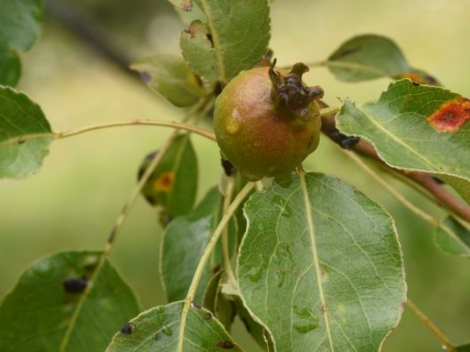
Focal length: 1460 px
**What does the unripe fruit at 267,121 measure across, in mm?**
22

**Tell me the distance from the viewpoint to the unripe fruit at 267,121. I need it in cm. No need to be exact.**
30

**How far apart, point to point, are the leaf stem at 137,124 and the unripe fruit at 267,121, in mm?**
47

